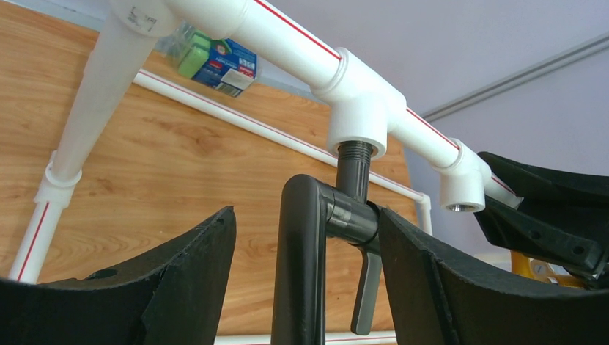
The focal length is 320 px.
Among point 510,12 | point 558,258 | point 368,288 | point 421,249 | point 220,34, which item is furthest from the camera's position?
point 510,12

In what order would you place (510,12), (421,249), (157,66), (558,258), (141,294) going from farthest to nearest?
(510,12)
(157,66)
(558,258)
(421,249)
(141,294)

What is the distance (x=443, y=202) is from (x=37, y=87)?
0.51m

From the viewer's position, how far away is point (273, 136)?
2.141ft

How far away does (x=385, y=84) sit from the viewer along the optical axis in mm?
203

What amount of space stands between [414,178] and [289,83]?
0.53 metres

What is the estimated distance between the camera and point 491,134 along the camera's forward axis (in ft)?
2.92

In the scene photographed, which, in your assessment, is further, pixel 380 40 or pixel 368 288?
pixel 380 40

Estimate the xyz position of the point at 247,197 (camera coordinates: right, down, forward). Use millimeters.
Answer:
(-105, 47, 584)

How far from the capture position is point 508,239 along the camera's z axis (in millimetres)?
317

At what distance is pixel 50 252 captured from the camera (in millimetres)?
380

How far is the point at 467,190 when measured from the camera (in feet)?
0.90

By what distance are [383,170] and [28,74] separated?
0.78 metres

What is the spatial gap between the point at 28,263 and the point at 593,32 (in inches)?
43.63

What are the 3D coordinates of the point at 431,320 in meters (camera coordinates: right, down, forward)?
(0.034, 0.040, 0.084)

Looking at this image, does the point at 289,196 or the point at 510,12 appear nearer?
the point at 289,196

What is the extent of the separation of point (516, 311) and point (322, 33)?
62.1 centimetres

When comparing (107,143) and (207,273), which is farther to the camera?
(107,143)

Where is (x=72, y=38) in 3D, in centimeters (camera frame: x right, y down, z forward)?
(-33.7, -19.4, 46.2)

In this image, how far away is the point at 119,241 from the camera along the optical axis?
1.411 ft

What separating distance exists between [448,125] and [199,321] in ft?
3.39

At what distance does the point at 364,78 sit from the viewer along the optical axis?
19.0 centimetres

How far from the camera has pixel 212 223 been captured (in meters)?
0.12
